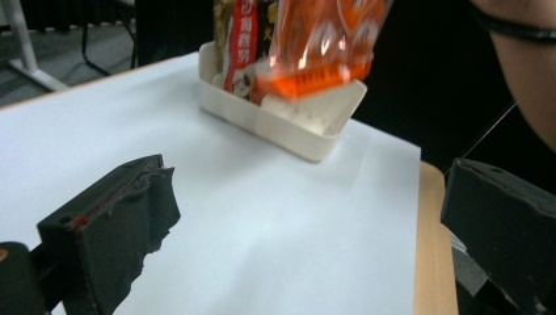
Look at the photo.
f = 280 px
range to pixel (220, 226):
282 mm
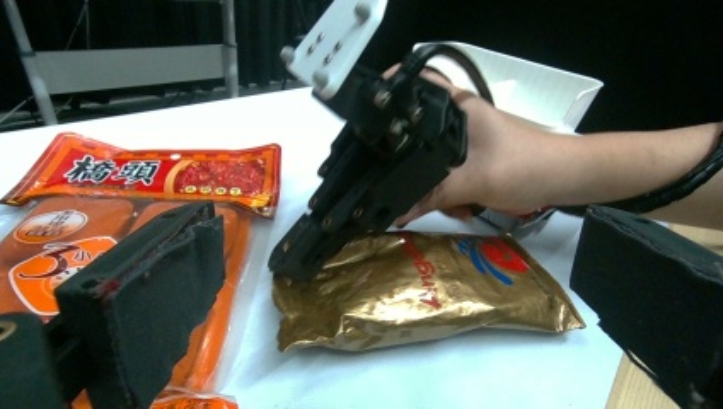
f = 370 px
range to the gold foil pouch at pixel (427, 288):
209 mm
